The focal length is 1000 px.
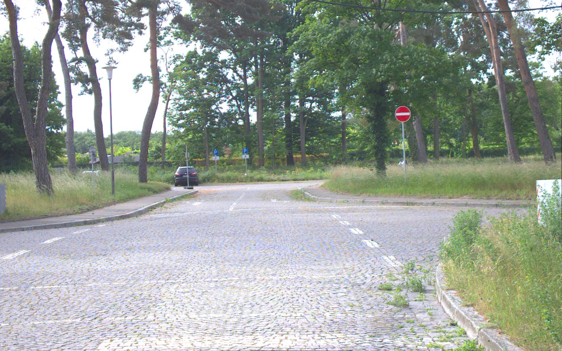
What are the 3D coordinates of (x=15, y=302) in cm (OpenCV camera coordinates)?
(-303, 149, 1150)

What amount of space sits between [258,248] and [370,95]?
2499cm

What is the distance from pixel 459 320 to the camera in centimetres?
928

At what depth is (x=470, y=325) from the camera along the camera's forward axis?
884cm

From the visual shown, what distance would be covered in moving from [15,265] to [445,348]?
30.4 ft

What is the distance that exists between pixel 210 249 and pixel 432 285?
6.35 m

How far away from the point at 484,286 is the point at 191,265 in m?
5.83

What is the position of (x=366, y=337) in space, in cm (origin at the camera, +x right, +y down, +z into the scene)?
(75, 141, 859)

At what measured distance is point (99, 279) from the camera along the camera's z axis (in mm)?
13274

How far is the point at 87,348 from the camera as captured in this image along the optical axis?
323 inches

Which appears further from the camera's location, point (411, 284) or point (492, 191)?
point (492, 191)

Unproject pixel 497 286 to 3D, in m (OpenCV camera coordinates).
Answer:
(2.05, 1.07, 9.40)

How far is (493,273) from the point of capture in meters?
10.4

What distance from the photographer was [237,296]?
11.1 meters

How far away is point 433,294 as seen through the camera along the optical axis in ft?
36.6

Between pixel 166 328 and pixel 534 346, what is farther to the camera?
pixel 166 328

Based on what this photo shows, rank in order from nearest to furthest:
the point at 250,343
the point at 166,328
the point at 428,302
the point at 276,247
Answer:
the point at 250,343 → the point at 166,328 → the point at 428,302 → the point at 276,247

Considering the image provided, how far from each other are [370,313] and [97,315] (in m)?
2.75

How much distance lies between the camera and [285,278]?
1259cm

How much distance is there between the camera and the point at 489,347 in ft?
26.3

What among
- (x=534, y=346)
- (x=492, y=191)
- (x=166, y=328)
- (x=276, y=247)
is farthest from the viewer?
(x=492, y=191)

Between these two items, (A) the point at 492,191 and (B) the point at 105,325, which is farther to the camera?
(A) the point at 492,191

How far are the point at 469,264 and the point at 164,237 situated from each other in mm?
10657
